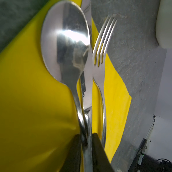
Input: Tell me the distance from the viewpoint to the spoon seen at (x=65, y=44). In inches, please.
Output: 2.4
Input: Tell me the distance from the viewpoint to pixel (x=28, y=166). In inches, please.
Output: 2.5
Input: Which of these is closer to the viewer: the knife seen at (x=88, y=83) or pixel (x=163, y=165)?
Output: knife seen at (x=88, y=83)
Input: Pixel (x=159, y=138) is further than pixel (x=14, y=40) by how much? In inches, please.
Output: 22.3
